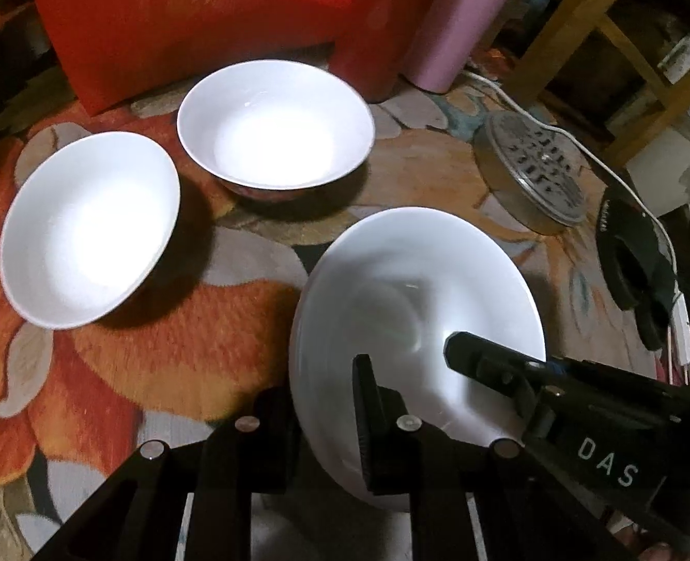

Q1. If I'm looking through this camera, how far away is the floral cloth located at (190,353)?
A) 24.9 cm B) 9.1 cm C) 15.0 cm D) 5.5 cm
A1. C) 15.0 cm

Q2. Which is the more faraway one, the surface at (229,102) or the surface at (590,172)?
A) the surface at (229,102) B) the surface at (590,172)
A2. B) the surface at (590,172)

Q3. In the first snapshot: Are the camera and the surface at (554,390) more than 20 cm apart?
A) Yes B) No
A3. B) No

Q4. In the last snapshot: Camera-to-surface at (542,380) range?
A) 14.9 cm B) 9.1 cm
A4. B) 9.1 cm

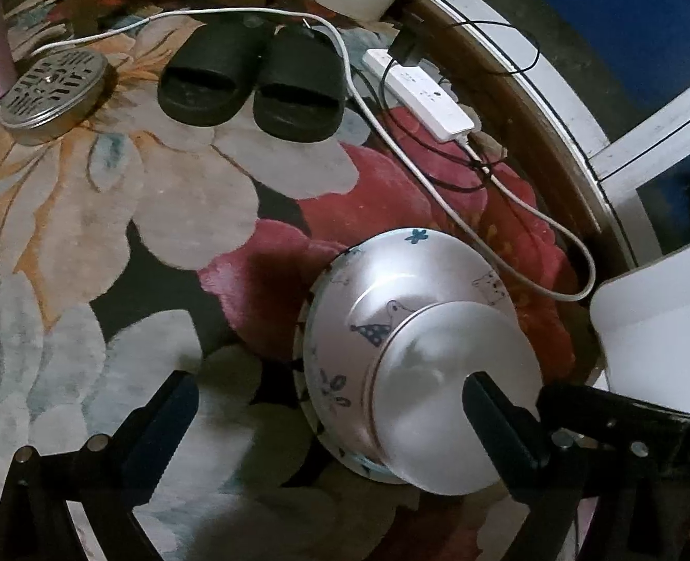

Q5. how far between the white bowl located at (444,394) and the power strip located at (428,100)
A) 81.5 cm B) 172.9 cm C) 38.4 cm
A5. C) 38.4 cm

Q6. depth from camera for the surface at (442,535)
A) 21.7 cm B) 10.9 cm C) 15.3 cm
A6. A) 21.7 cm

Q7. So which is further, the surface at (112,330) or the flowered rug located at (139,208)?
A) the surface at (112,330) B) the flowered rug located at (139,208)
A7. B) the flowered rug located at (139,208)

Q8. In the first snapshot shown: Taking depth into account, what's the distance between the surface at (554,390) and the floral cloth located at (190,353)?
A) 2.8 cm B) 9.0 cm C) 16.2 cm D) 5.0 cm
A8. C) 16.2 cm

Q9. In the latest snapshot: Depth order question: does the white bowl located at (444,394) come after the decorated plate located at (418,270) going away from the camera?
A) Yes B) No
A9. B) No

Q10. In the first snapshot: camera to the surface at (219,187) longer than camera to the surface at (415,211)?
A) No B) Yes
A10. B) Yes

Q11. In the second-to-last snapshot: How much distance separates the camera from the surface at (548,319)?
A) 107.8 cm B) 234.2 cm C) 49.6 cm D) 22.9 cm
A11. D) 22.9 cm

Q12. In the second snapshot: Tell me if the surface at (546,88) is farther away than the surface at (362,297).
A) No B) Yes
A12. B) Yes

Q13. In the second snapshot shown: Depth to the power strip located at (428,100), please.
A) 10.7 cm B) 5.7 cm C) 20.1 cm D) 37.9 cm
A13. D) 37.9 cm

